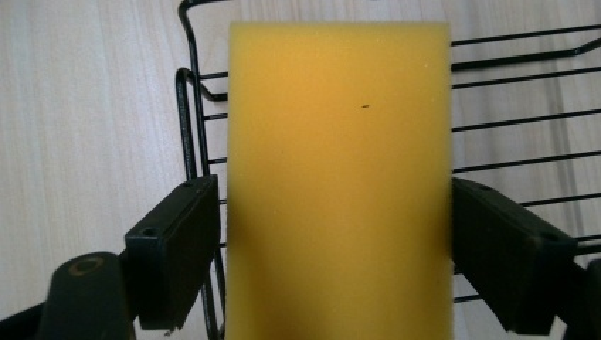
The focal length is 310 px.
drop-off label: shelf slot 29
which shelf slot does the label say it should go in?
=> it should go in shelf slot 29.
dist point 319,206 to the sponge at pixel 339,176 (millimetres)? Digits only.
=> 11
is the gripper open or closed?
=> open, around the block
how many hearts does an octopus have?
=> an octopus has three hearts.
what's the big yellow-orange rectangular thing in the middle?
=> a sponge or foam block
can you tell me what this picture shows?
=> a yellow-orange foam block sits between two black gripper fingers, over a black wire rack on a pale wood-grain surface.
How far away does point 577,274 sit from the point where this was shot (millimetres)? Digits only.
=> 61
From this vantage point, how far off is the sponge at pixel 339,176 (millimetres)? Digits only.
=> 95
